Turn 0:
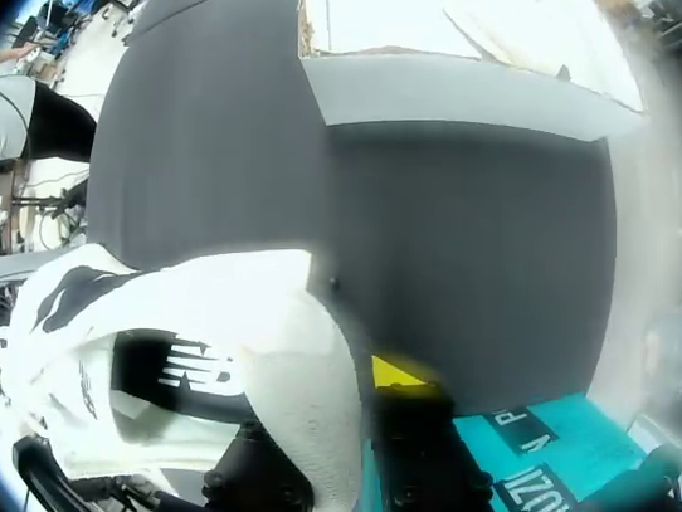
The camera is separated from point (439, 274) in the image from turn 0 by 21.0 centimetres.
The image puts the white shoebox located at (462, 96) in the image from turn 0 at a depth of 14.7 centimetres.
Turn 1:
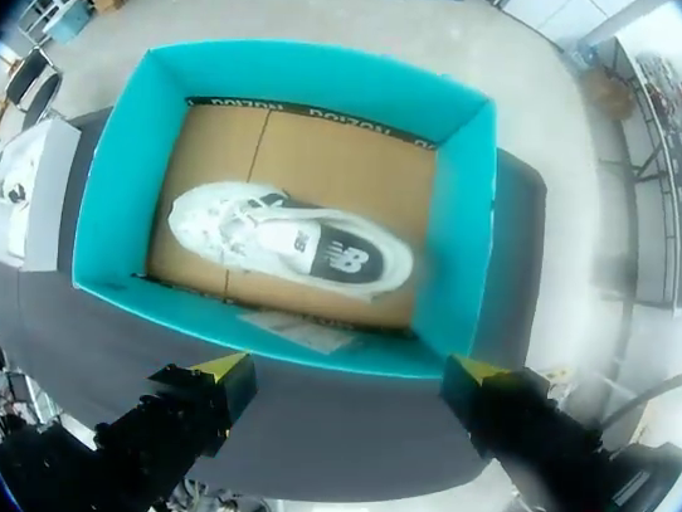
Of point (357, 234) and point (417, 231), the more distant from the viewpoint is point (417, 231).
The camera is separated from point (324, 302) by 34.4 centimetres.
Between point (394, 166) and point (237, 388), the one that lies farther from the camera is point (394, 166).
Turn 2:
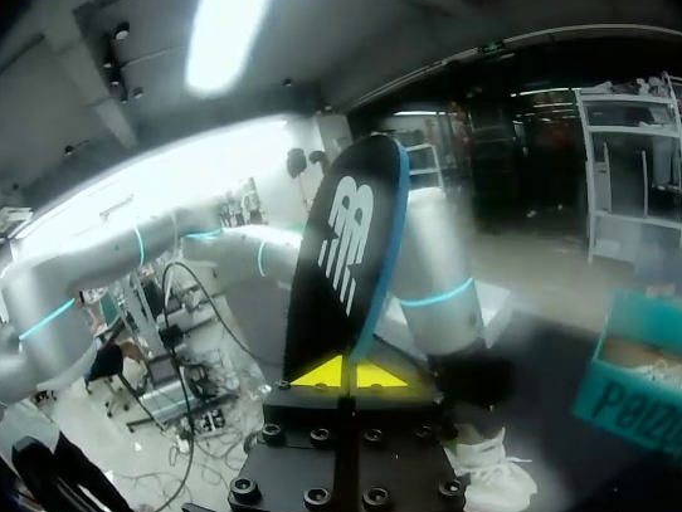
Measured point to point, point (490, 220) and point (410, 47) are 298.4 centimetres apart.
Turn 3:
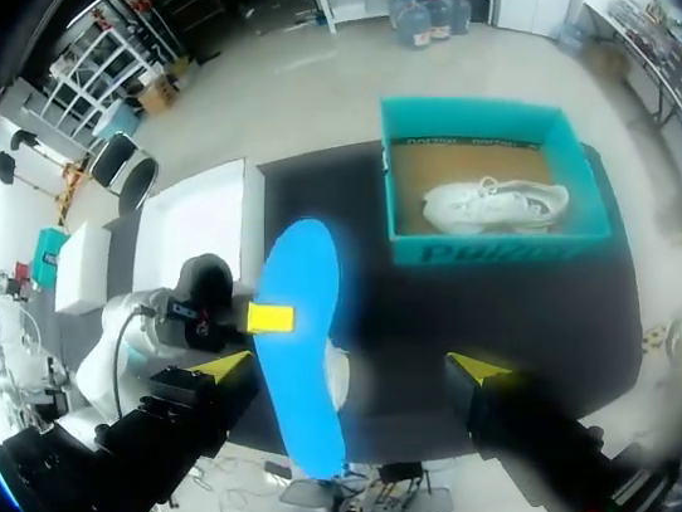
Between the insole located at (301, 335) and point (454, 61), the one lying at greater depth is point (454, 61).
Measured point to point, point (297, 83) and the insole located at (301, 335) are 215.0 centimetres apart.
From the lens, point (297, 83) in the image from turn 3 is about 178.2 centimetres away.
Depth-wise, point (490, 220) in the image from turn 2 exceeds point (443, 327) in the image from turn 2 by 360.0 centimetres.
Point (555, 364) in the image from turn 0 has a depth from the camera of 20.5 centimetres.
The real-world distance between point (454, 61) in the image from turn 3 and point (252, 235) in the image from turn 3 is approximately 209.1 centimetres.
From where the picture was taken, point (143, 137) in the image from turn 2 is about 318.0 centimetres away.
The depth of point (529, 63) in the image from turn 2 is 213.9 centimetres.
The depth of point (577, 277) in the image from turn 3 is 40.7 centimetres.
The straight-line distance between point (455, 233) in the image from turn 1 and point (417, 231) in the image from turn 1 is 8.5 centimetres.
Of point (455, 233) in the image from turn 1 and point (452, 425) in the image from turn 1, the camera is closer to point (455, 233) in the image from turn 1.
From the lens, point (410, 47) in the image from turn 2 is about 272.3 centimetres away.
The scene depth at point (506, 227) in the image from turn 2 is 344.5 centimetres.
